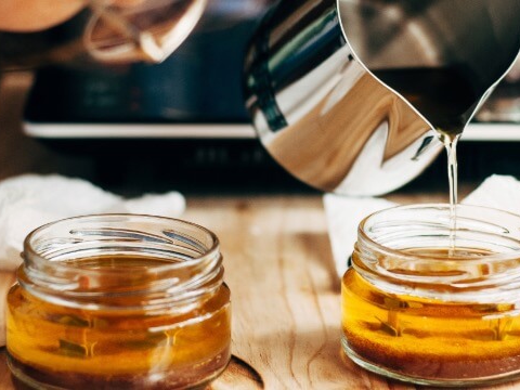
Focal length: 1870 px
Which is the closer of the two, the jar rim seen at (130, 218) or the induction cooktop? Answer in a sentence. Depth-wise, of the jar rim seen at (130, 218) and the induction cooktop, the nearer is the jar rim.
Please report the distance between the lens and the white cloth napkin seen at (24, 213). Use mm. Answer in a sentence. The distance between the lens and the white cloth napkin seen at (24, 213) is 786 millimetres.
